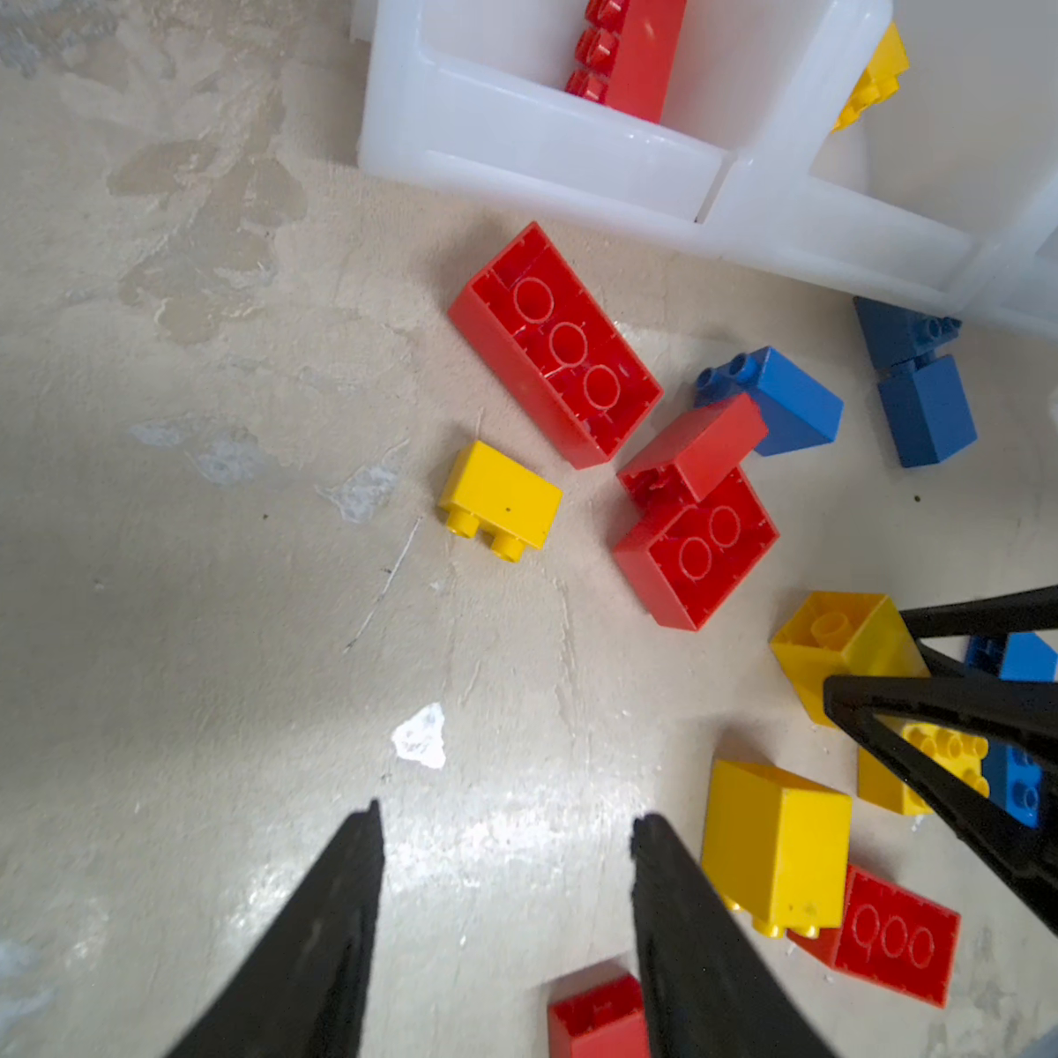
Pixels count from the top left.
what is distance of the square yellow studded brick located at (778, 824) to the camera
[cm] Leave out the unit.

18

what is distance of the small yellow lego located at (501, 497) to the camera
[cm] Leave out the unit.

18

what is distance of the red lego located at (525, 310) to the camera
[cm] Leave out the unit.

18

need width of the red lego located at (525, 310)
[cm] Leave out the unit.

4

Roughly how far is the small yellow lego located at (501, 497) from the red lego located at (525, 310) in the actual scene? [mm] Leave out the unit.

55

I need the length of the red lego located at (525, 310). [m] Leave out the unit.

0.06

